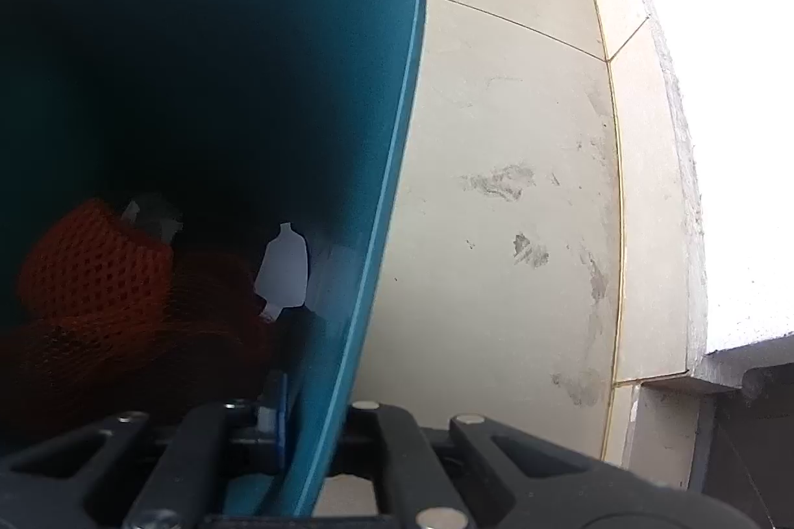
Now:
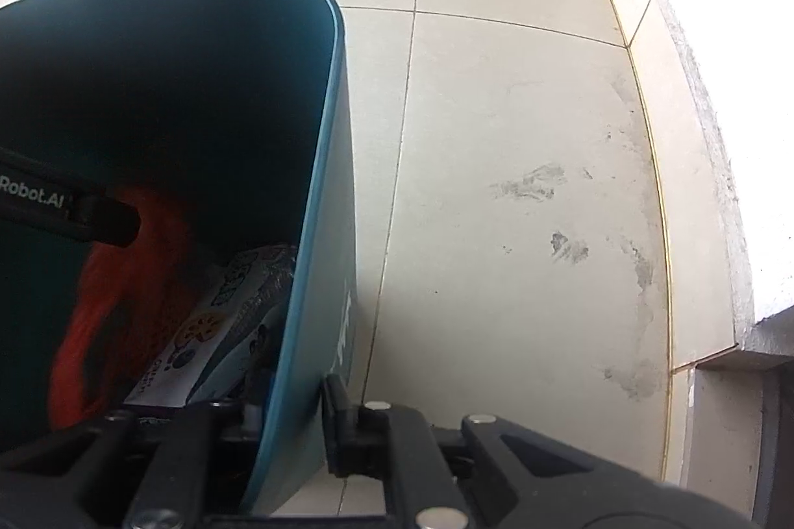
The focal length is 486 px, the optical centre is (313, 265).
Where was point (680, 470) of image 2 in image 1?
hidden
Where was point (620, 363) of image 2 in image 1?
[569, 371]
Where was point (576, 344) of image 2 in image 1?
[528, 347]
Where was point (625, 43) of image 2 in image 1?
[606, 57]
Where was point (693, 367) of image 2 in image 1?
[639, 384]
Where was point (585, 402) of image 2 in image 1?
[532, 406]
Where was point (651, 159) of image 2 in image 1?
[617, 175]
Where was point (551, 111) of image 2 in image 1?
[527, 111]
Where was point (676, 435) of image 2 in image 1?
[615, 446]
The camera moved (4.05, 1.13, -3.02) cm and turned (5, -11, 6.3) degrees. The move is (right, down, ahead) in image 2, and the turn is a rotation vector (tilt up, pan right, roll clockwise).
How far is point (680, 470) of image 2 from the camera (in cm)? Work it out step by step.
Same point in image 1: hidden, so can't triangulate
Depth: about 28.8 cm
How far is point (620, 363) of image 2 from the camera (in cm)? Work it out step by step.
Same point in image 1: (569, 371)
Lens distortion: too large to triangulate
Depth: about 35.7 cm
